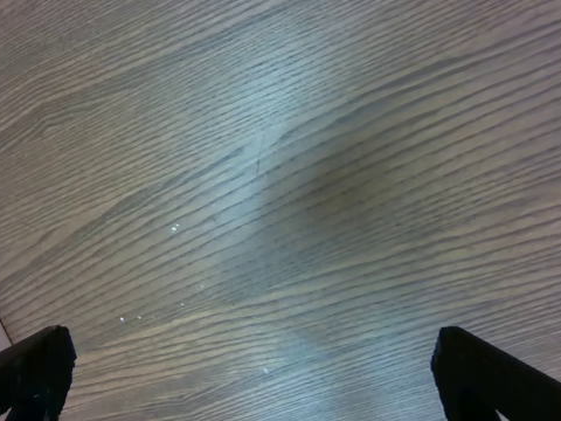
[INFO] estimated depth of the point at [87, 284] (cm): 34
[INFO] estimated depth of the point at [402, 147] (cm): 30
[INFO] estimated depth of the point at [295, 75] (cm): 29
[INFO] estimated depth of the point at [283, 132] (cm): 30
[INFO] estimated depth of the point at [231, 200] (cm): 32
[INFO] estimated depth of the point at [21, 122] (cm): 31
